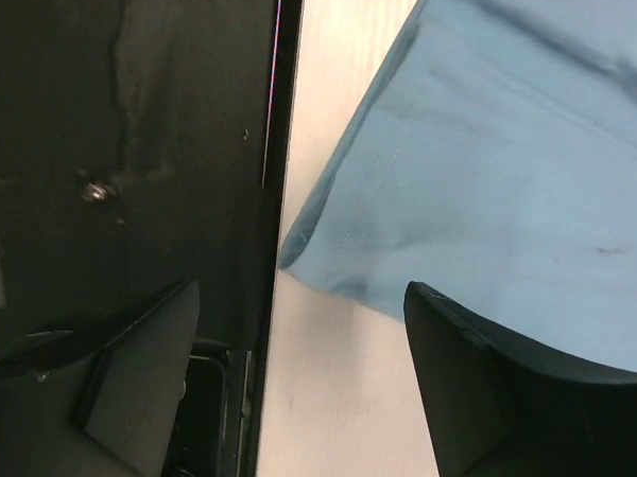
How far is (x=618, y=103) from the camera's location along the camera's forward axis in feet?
0.609

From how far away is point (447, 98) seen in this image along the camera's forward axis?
184 mm

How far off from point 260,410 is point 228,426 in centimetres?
2.2

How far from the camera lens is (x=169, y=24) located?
17.2cm

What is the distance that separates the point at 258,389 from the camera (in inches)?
9.06

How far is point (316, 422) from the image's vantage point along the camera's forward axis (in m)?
0.238

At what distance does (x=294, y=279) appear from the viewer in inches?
8.26

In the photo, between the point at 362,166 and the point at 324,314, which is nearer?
the point at 362,166

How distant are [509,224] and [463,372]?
0.420 ft

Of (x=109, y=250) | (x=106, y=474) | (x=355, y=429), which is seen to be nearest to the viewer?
(x=106, y=474)

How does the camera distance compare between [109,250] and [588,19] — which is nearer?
[588,19]

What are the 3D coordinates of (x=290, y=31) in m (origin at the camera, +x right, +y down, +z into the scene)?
(-0.012, -0.088, 0.175)

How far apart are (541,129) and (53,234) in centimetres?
23.5

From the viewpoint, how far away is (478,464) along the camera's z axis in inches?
3.45

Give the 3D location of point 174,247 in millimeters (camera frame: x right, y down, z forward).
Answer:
(-70, 4, 203)

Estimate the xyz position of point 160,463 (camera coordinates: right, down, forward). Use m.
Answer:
(-0.043, 0.061, 0.111)

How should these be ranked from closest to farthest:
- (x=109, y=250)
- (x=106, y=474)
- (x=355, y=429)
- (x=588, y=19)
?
(x=106, y=474), (x=588, y=19), (x=109, y=250), (x=355, y=429)

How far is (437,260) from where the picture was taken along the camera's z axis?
208 millimetres

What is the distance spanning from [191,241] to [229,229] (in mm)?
20

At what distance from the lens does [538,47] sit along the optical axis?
0.178m

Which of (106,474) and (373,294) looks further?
(373,294)

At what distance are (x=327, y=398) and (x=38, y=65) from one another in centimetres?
21.4

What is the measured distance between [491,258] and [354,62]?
11.4 cm
